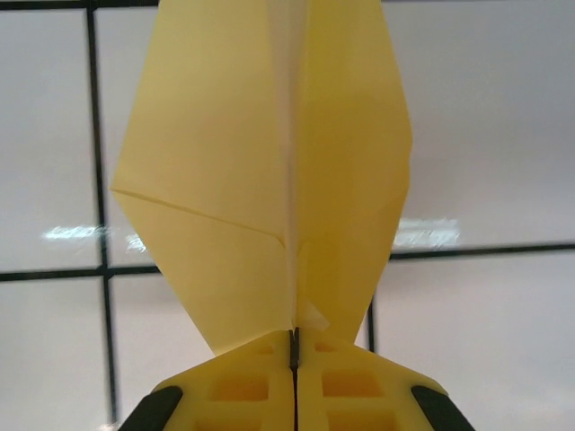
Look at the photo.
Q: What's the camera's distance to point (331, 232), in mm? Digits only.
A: 130
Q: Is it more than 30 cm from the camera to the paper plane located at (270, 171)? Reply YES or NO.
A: NO
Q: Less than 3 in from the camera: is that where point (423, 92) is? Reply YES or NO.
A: NO
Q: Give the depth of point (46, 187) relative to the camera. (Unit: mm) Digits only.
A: 132
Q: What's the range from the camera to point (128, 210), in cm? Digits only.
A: 13
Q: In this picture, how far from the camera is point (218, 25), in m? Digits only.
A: 0.13
